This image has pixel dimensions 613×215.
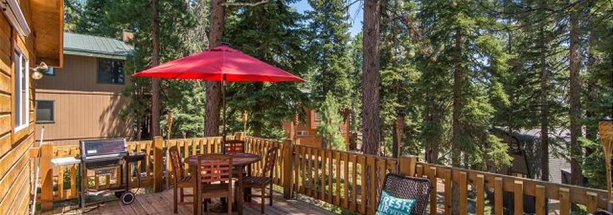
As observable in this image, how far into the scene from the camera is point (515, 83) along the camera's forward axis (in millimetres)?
14977

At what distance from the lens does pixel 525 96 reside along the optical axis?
1513cm

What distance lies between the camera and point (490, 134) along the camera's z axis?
13.7 metres

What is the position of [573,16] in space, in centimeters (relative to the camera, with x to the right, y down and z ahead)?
(378, -129, 500)

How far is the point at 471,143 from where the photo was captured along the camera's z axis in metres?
12.5

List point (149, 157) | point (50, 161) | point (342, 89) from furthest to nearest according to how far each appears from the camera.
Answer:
1. point (342, 89)
2. point (149, 157)
3. point (50, 161)

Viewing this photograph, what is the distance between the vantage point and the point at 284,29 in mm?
11109

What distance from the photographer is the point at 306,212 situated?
5.04 metres

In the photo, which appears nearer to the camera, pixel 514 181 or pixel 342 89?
pixel 514 181

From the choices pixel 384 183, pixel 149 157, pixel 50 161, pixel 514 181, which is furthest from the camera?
pixel 149 157

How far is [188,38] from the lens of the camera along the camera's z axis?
14227 millimetres

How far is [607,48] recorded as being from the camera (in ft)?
12.9

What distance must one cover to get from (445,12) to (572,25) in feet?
24.6

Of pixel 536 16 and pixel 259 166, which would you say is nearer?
pixel 536 16

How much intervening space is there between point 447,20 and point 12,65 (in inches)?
469

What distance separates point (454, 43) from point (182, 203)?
36.5 feet

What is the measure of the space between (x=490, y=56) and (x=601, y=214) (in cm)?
1121

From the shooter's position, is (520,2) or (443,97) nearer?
(520,2)

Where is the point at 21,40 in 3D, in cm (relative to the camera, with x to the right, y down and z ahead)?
(-327, -77, 406)

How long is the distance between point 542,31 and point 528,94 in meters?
4.48

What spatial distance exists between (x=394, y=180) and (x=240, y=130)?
9347mm

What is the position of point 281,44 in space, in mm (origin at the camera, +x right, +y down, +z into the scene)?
(-782, -1949, 11016)

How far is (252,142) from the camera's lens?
695 centimetres
